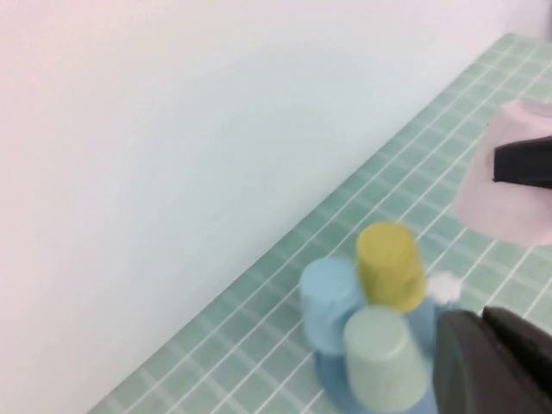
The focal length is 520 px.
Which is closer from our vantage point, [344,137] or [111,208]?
[111,208]

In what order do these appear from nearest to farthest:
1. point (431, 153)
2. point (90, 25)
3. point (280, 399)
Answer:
1. point (90, 25)
2. point (280, 399)
3. point (431, 153)

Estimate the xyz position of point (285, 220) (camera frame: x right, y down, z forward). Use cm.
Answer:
(1.0, 0.9, 62.6)

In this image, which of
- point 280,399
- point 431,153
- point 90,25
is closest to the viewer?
point 90,25

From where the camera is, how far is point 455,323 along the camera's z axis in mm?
105

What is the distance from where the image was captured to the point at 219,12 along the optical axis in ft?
1.398

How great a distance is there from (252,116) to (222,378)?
0.846 feet

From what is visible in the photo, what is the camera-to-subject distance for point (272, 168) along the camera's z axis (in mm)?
566

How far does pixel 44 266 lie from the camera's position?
41.5 centimetres

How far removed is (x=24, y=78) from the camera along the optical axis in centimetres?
34.1

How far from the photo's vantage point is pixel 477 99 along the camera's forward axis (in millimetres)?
769

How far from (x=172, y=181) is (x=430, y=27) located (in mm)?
414

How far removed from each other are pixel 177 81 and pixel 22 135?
0.127m

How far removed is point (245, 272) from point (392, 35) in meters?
0.328

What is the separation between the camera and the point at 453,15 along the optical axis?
707 millimetres

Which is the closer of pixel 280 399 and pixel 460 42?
pixel 280 399

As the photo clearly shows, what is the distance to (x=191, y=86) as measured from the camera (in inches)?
17.32

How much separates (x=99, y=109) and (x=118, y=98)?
1.7cm

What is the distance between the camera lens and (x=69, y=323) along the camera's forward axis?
1.504ft

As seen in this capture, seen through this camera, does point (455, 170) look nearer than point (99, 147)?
No

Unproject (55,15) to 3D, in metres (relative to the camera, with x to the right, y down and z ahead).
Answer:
(-0.142, -0.126, 0.337)

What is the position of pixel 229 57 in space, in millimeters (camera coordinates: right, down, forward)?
(-42, -135, 457)

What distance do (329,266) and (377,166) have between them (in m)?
0.280
